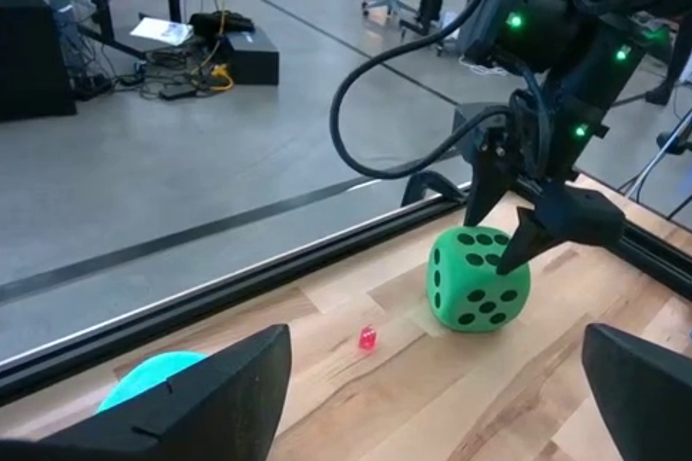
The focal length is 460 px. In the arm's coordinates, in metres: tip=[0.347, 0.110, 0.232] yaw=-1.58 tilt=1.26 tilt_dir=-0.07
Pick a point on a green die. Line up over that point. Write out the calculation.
Green die: at (477, 298)
Where the gripper would land: below the image
Gap right in the image: about 0.102 m
Gap up in the image: about 0.244 m
Image right, in the arm's axes = (cos(yaw), sin(yaw)) = (cos(-1.58), sin(-1.58)) = (-0.009, -1.000)
Image up, in the arm's axes = (-sin(yaw), cos(yaw)) = (1.000, -0.009)
Move = gap right * image right + gap up * image up = 0.102 * (-0.009, -1.000) + 0.244 * (1.000, -0.009) = (0.243, -0.104) m
New position = tip + move = (0.347, 0.110) + (0.243, -0.104) = (0.590, 0.006) m
Distance to move = sqrt(0.243^2 + (-0.104)^2) = 0.264 m
Lined up already (within 0.02 m)? 0.264 >= 0.02, so no
